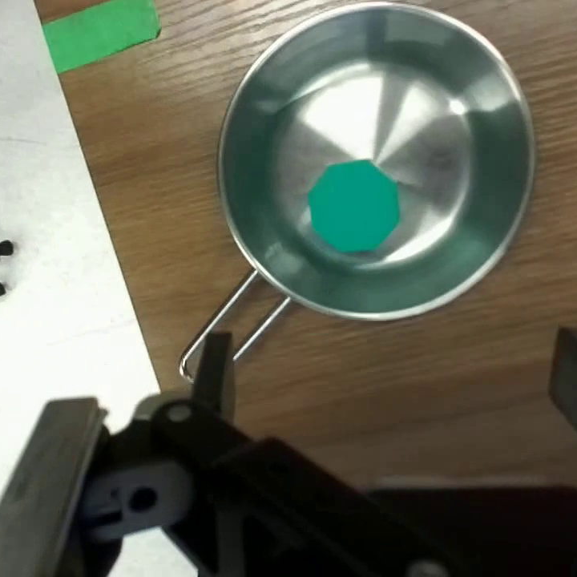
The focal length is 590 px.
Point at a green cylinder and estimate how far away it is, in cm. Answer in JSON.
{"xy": [355, 207], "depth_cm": 29.1}
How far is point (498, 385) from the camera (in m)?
0.302
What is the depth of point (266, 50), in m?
0.262
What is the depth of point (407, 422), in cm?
31.5
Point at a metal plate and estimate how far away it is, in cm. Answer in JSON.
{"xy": [371, 119], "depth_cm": 28.2}
